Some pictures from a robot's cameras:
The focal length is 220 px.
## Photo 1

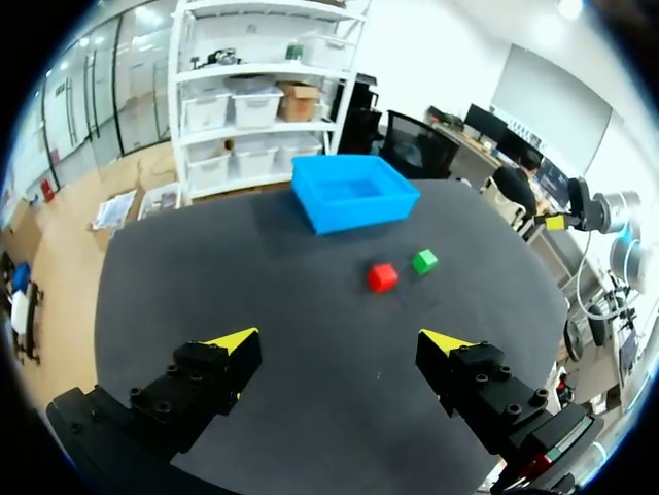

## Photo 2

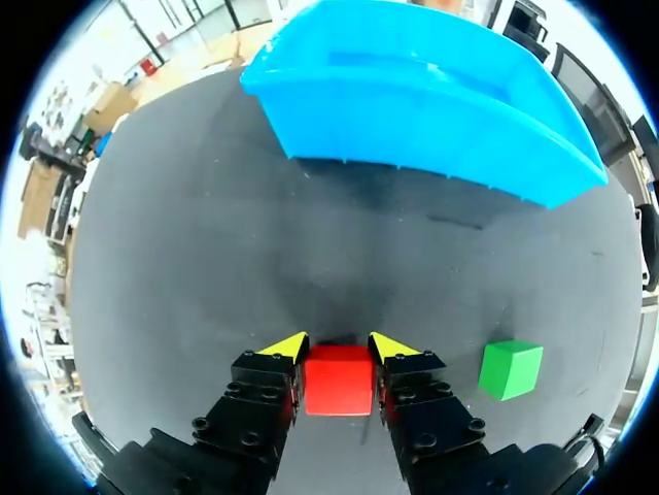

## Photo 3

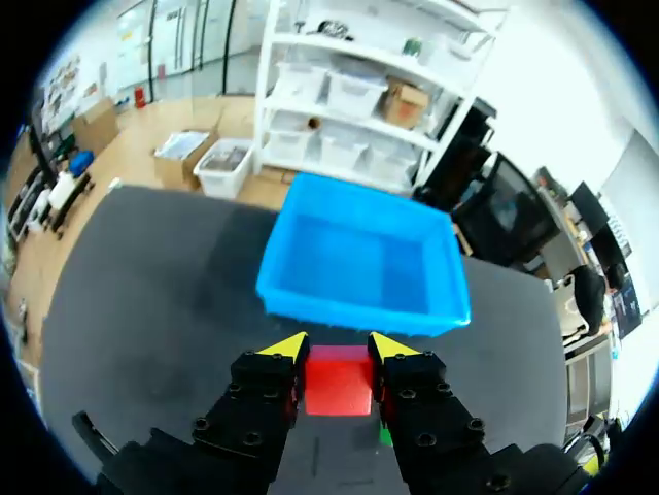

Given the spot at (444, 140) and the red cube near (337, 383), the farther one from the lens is the spot at (444, 140).
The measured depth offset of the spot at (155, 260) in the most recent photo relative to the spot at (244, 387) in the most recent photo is 15.3 centimetres.
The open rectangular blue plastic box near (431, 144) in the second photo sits 9.9 centimetres from the camera.
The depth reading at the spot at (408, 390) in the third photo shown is 6.3 centimetres.
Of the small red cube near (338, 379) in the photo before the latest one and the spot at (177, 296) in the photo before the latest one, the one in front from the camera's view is the small red cube near (338, 379) in the photo before the latest one.
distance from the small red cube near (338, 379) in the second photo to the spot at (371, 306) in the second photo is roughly 4.6 centimetres
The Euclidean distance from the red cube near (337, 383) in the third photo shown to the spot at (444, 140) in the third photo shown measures 136.9 centimetres.
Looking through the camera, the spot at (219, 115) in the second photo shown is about 15.2 centimetres away.
